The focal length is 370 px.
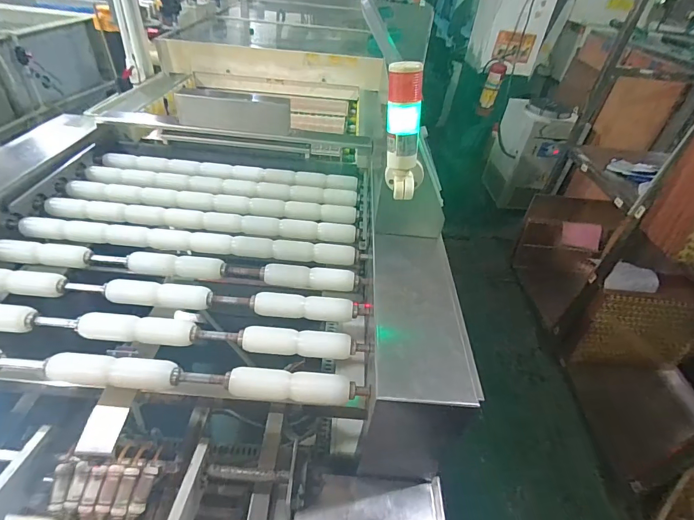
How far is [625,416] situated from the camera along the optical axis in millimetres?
1558

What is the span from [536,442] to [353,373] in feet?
2.964

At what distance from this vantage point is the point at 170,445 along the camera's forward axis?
65.4cm

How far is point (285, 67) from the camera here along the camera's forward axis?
57.94 inches

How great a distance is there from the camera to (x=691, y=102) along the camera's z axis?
1.687 m

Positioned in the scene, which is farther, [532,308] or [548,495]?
[532,308]

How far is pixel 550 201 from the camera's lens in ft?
6.333

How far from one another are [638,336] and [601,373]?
0.224 meters

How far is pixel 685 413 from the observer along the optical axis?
4.770 ft

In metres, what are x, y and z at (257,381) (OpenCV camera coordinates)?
(-0.137, 0.185, 0.560)

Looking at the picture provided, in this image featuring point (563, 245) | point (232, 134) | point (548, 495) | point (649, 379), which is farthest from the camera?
point (563, 245)

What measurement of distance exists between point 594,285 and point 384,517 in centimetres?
131.0

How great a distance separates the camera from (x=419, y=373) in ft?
1.713

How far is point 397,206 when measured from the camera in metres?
0.760

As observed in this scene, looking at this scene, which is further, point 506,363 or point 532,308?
point 532,308

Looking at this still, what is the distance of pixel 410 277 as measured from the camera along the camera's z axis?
0.673 meters

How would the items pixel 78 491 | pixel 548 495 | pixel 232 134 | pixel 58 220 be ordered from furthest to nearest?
1. pixel 548 495
2. pixel 232 134
3. pixel 58 220
4. pixel 78 491

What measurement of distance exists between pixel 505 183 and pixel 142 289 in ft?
7.694

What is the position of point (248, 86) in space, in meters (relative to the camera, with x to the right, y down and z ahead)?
(-0.404, -0.711, 1.505)

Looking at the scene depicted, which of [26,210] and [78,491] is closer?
[78,491]

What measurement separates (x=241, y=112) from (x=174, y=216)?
1.210ft

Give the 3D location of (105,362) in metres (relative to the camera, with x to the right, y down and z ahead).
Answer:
(-0.361, 0.153, 0.550)

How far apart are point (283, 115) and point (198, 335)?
67.4cm
